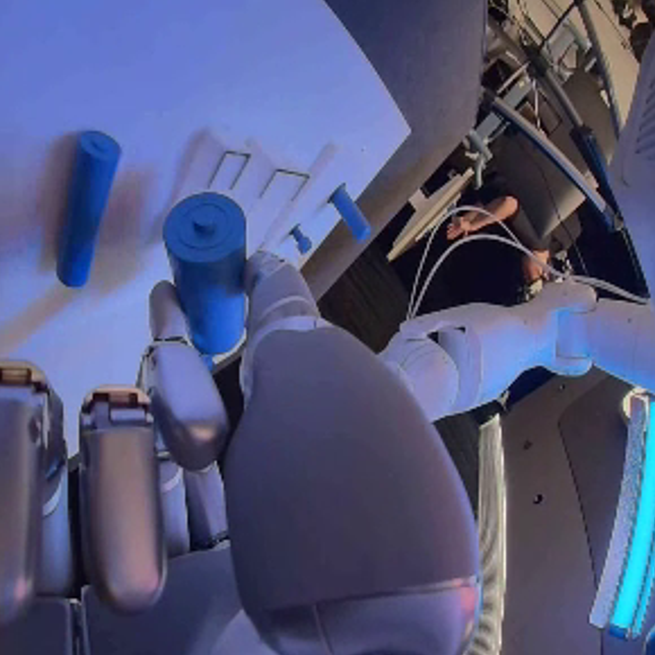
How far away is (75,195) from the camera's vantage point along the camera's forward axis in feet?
0.236

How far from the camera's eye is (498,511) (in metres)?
2.287

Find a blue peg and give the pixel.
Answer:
(206, 269)

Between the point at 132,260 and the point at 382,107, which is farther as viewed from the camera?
the point at 382,107

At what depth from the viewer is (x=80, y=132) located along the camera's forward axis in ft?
0.222

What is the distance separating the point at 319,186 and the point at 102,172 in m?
0.190

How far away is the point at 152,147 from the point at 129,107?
21mm

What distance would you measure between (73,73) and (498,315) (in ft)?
1.574

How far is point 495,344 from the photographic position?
1.300ft

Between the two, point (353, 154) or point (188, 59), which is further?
point (353, 154)

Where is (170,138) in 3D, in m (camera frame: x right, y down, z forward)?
(-0.058, -0.063, 0.103)

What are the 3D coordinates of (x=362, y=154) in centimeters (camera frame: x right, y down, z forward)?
(3.8, -12.7, 27.5)

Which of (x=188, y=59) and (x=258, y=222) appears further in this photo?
(x=258, y=222)

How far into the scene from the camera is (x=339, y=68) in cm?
15.5

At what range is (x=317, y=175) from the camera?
22.7 cm

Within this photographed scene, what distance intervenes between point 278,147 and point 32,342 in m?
0.161

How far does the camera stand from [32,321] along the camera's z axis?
9.5 centimetres

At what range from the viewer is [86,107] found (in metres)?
0.065
